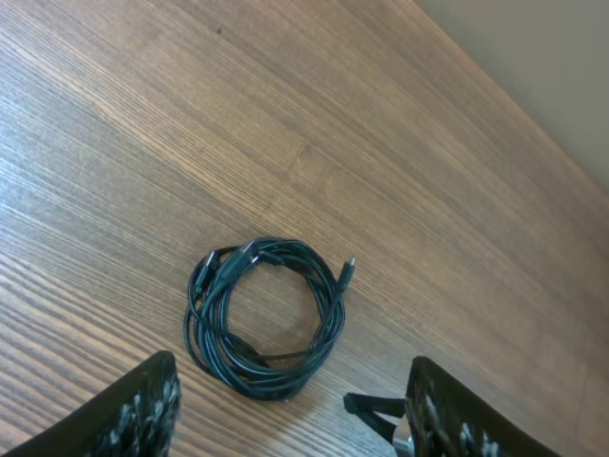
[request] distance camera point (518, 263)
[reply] about 52 centimeters
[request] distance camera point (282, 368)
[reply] about 34 centimeters
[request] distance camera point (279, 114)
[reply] about 40 centimeters
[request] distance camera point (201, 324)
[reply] about 31 centimeters
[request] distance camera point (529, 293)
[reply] about 52 centimeters
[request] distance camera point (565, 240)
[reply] about 58 centimeters
